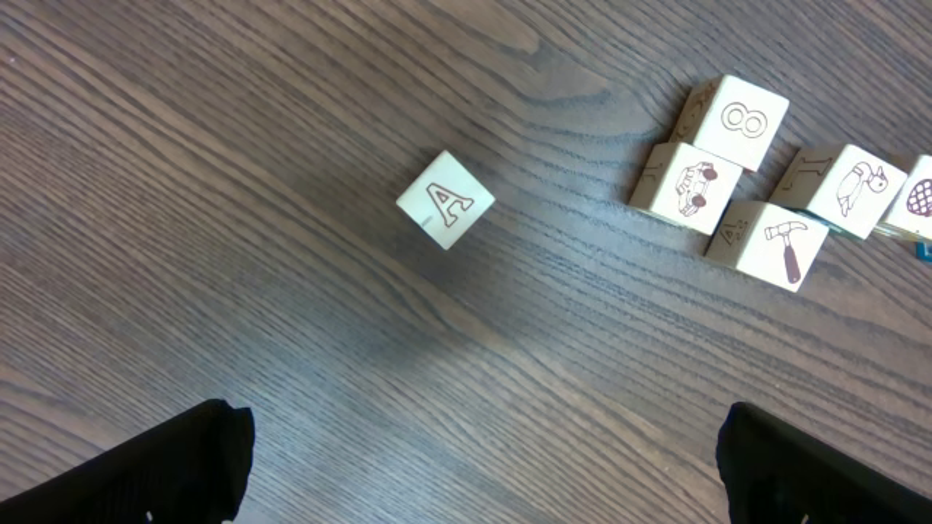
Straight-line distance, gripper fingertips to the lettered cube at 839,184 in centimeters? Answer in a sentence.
The lettered cube at 839,184 sits 19.4 cm from the gripper's fingertips.
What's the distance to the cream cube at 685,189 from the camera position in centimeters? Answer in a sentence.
From the lens, the cream cube at 685,189 is about 19.3 cm away.
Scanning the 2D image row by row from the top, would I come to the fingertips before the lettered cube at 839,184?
No.
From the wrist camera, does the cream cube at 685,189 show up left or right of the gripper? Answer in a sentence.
Compared with the jaws, the cream cube at 685,189 is off to the right.
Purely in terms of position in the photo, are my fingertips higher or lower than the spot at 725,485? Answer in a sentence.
The fingertips are higher in the photo.
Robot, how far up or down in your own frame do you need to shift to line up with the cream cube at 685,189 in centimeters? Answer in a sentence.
In the wrist view, the vertical jog that puts the tool tip in line with the cream cube at 685,189 is 1.5 cm up.
